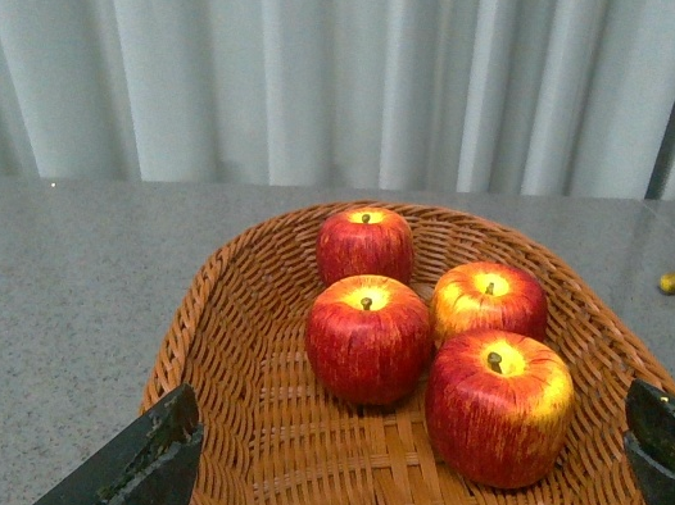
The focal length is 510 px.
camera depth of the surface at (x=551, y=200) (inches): 25.1
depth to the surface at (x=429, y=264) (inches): 16.2
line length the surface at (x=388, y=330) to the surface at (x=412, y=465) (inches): 2.7
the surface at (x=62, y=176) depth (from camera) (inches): 26.9
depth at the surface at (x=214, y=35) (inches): 24.8
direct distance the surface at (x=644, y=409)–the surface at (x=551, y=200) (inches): 23.6
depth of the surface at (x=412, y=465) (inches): 9.8
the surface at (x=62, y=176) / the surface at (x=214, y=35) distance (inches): 10.7
